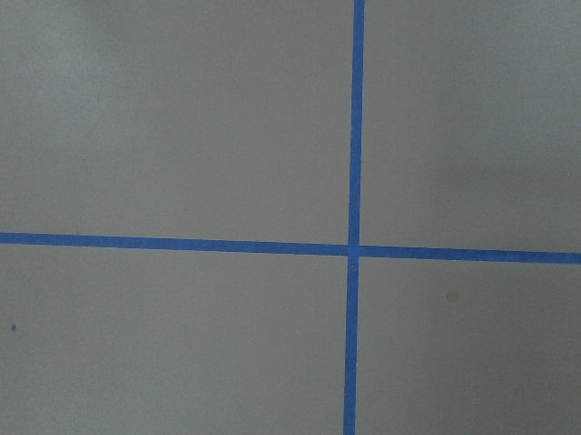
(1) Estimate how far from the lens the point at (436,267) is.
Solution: 37 centimeters, roughly.
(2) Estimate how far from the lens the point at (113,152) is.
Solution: 39 centimeters, roughly.
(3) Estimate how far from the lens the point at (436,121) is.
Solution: 38 centimeters, roughly.
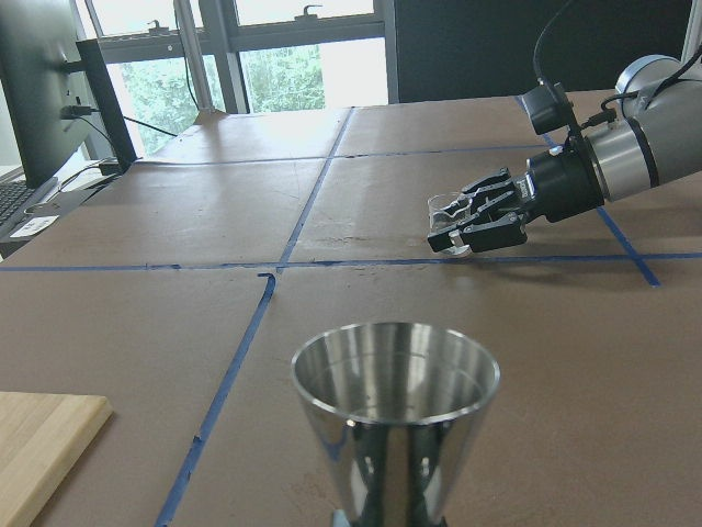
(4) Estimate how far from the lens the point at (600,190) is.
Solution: 48 centimeters, roughly.
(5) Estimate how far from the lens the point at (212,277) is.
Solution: 61 centimeters, roughly.
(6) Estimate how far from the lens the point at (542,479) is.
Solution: 33 centimeters, roughly.
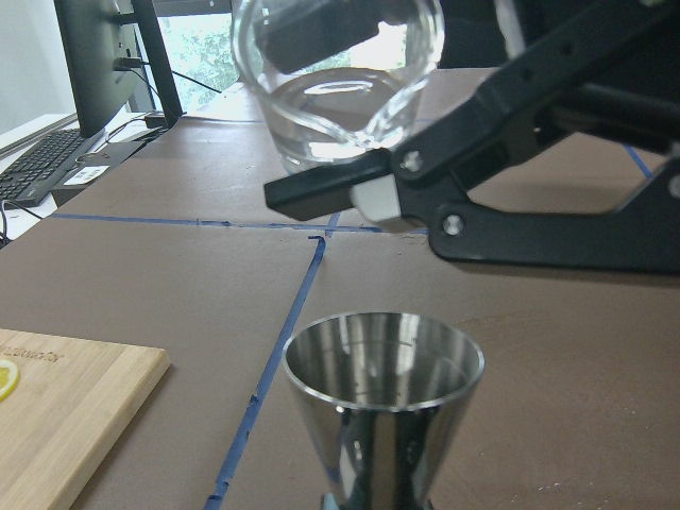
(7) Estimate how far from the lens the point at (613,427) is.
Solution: 34 centimeters, roughly.
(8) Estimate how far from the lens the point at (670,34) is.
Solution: 10 centimeters, roughly.
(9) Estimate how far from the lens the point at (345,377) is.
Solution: 20 centimeters, roughly.
